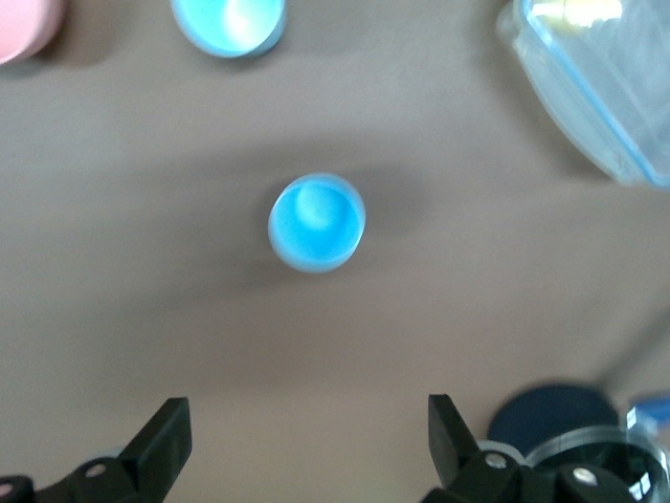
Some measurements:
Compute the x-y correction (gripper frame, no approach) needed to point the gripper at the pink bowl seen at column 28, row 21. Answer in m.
It's 0.259 m left and 0.240 m up.
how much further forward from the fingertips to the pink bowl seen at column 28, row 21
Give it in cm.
The pink bowl seen at column 28, row 21: 22.3 cm.
